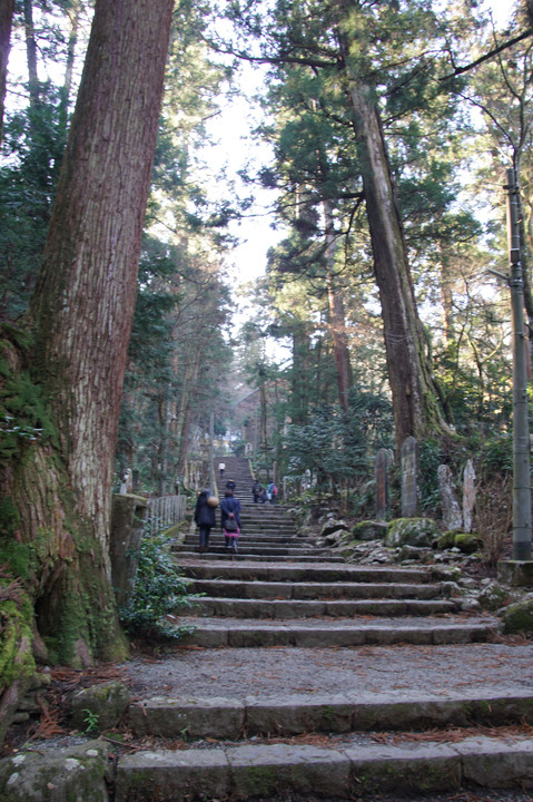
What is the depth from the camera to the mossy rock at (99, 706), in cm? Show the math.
Edge pixels: (68, 705), (129, 705)
True span across the view ≈ 32.8 cm
Apparent span = 129 - 68 = 61 px
Focal length ≈ 540 px
Distance from the camera = focal length * true span / apparent span = 540 * 32.8 / 61 = 290.4 cm
